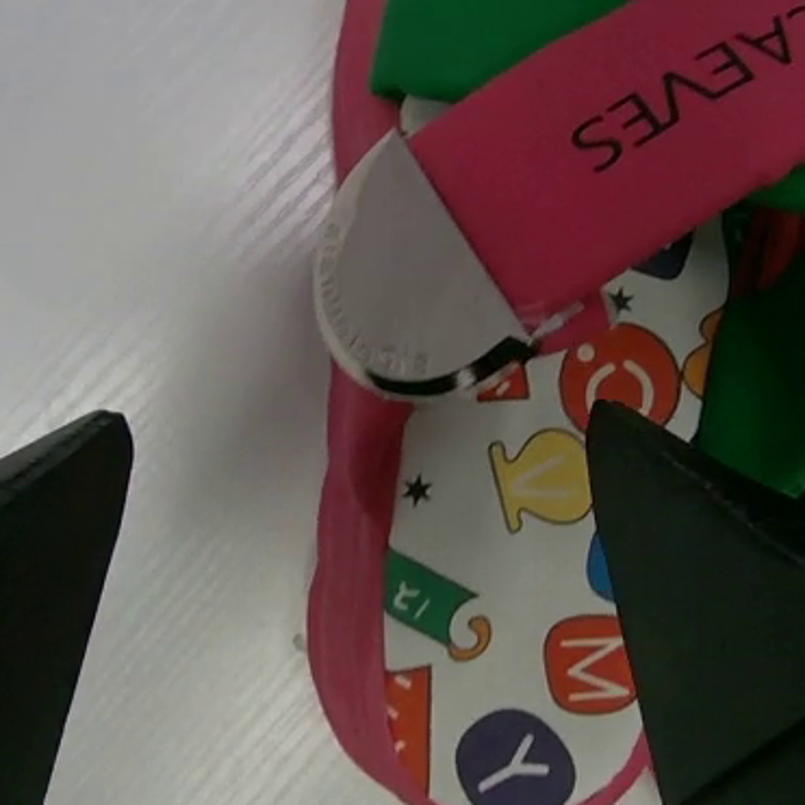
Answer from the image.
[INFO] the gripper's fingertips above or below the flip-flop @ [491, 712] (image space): Above.
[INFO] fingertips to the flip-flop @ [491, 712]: 0.077 m.
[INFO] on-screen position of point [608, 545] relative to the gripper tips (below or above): Below.
